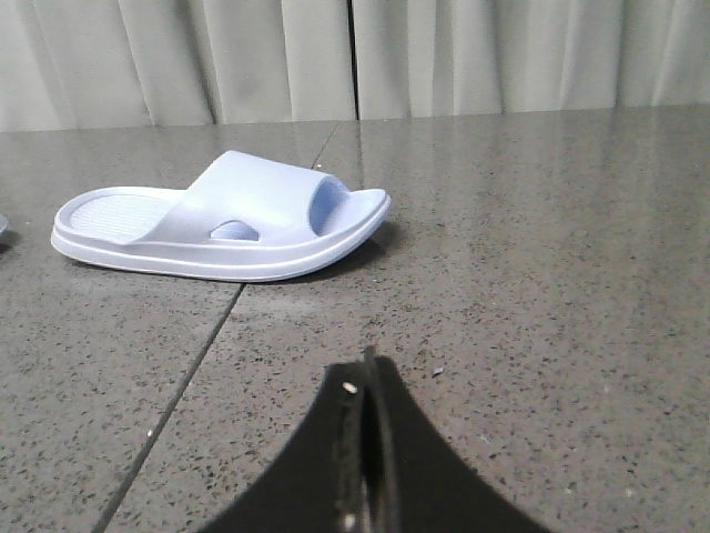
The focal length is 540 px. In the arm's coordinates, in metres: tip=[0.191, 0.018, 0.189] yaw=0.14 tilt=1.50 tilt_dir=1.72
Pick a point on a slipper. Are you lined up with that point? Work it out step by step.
Slipper: at (257, 219)
Where the gripper would land, going straight down: below the image
Error right in the image ≈ -0.068 m
Error up in the image ≈ 0.228 m
Image right, in the arm's axes = (cos(yaw), sin(yaw)) = (cos(0.14), sin(0.14)) = (0.990, 0.140)
Image up, in the arm's axes = (-sin(yaw), cos(yaw)) = (-0.140, 0.990)
Move = error right × image right + error up × image up = -0.068 × (0.990, 0.140) + 0.228 × (-0.140, 0.990) = (-0.099, 0.216) m
Goal = tip + move = (0.191, 0.018) + (-0.099, 0.216) = (0.092, 0.234) m
Distance to move = √((-0.099)² + 0.216²) = 0.238 m
Lined up (within 0.02 m)? 0.238 ≥ 0.02, so no
